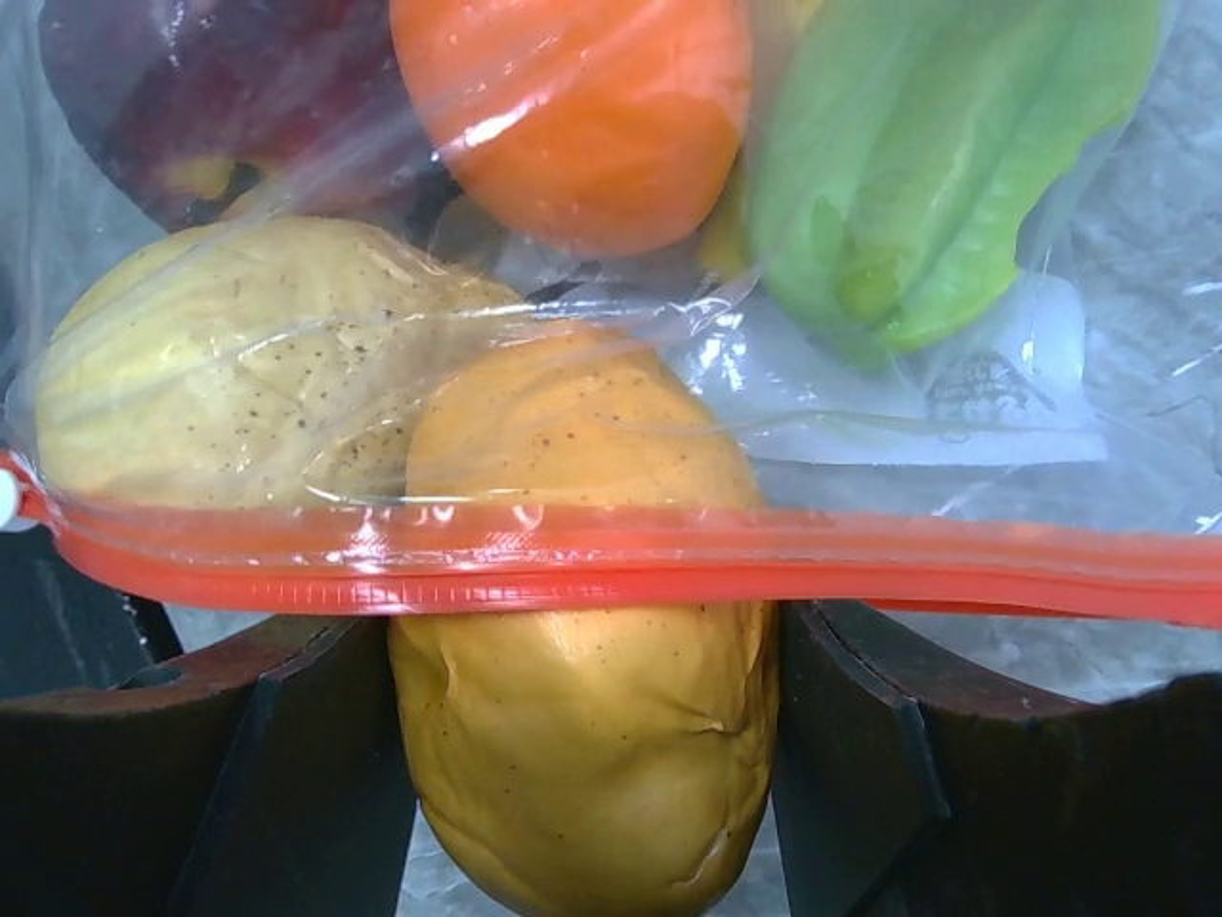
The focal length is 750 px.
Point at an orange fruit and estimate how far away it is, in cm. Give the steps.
Position in the image: (587, 123)
Opposite edges: (426, 127), (743, 127)
Size in pixels = 743 − 426 = 317 px
Physical size ≈ 5.3 cm
Depth = focal length × physical size / size in pixels = 750 × 5.3 / 317 = 12.5 cm
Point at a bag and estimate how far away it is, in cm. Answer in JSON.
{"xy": [944, 224], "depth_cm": 13.4}
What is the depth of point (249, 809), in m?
0.07
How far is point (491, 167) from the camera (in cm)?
12.3
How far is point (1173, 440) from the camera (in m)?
0.16
